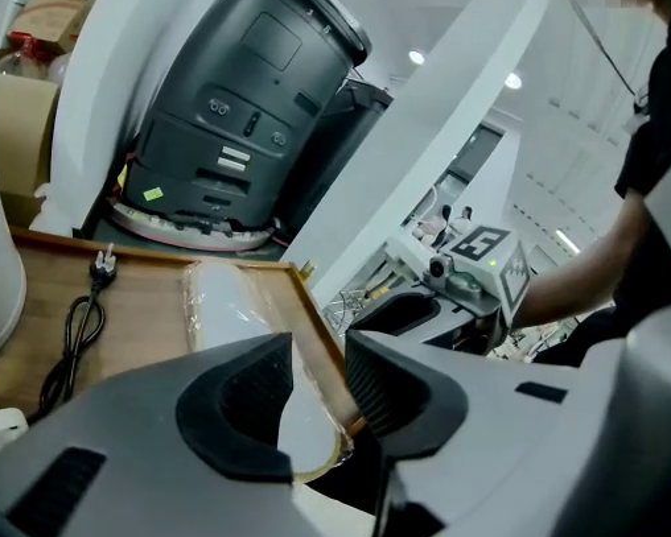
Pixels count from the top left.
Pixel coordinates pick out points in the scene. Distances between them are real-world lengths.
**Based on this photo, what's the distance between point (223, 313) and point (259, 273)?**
12.1 cm.

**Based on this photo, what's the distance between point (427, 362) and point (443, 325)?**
10.7 cm.

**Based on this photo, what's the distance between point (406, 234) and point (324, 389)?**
108.6 cm.

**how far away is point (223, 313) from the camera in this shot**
21.5 cm.

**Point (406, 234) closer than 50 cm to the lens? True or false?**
False.

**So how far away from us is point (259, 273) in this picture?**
32.8 cm.

